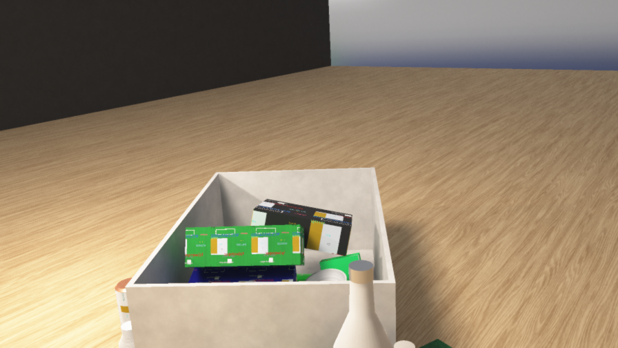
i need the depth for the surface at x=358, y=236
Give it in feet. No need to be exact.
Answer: 5 ft
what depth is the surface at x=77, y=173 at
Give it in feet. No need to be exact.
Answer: 8 ft
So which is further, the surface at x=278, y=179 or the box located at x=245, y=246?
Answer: the surface at x=278, y=179
